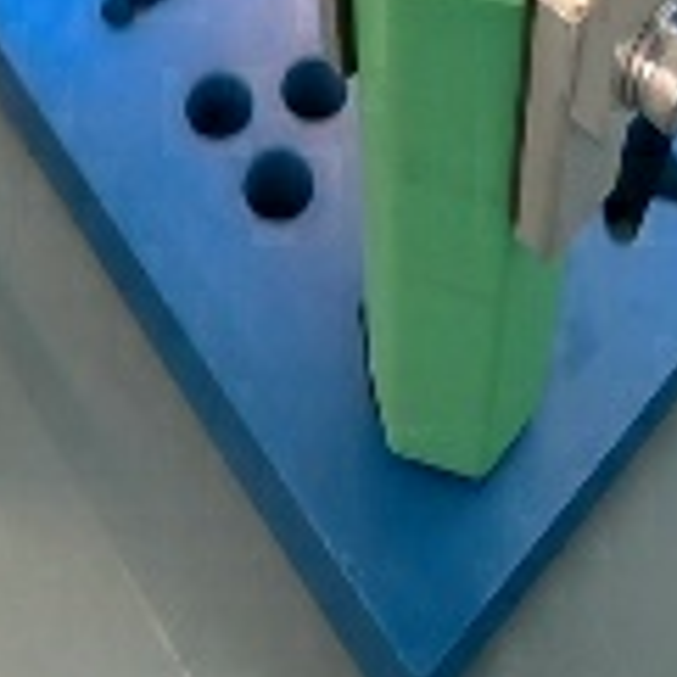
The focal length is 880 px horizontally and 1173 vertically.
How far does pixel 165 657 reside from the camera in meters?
0.24

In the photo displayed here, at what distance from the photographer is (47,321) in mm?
277

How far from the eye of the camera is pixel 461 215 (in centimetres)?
14.0

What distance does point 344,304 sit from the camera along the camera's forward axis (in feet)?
0.72

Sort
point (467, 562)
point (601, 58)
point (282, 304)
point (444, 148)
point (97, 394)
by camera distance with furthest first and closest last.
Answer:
point (97, 394), point (282, 304), point (467, 562), point (444, 148), point (601, 58)

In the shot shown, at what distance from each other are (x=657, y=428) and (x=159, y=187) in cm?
15.5

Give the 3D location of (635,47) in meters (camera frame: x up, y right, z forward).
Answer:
(0.029, 0.039, 0.110)

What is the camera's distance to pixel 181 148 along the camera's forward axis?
23.7 centimetres

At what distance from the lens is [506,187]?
0.13 meters

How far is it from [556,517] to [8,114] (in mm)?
211

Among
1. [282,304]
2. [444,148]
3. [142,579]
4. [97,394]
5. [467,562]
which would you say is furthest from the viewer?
[97,394]

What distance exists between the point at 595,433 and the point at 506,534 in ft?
0.10

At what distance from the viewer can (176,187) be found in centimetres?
23.2

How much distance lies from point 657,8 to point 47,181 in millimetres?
233

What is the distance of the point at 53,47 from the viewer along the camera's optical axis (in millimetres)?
250

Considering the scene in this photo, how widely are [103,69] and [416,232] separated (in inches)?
5.34

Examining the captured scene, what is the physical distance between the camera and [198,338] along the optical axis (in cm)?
21.6

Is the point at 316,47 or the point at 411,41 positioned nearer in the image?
the point at 411,41

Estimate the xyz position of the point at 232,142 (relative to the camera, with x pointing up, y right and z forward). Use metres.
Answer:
(0.040, -0.028, 0.238)

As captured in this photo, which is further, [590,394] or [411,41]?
[590,394]

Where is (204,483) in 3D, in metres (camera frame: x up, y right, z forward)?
(-0.031, -0.038, 0.256)

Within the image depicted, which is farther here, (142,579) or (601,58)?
(142,579)
